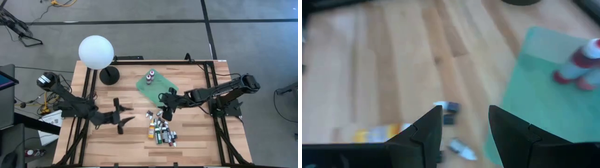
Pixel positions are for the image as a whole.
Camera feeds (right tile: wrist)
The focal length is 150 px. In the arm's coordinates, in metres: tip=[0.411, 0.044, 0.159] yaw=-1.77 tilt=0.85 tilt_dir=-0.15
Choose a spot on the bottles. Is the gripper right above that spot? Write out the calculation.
Bottles: pixel (577, 67)
Where the gripper would land: (463, 141)
Gap right in the image ≈ 0.194 m
Gap up in the image ≈ 0.107 m
Image right, in the arm's axes = (cos(yaw), sin(yaw)) = (cos(-1.77), sin(-1.77)) = (-0.198, -0.980)
Image up, in the arm's axes = (-sin(yaw), cos(yaw)) = (0.980, -0.198)
Move = gap right × image right + gap up × image up = 0.194 × (-0.198, -0.980) + 0.107 × (0.980, -0.198) = (0.066, -0.211) m
Goal = tip + move = (0.411, 0.044) + (0.066, -0.211) = (0.477, -0.167) m
Distance to move = √(0.066² + (-0.211)²) = 0.221 m
Lined up (within 0.02 m)? 0.221 ≥ 0.02, so no
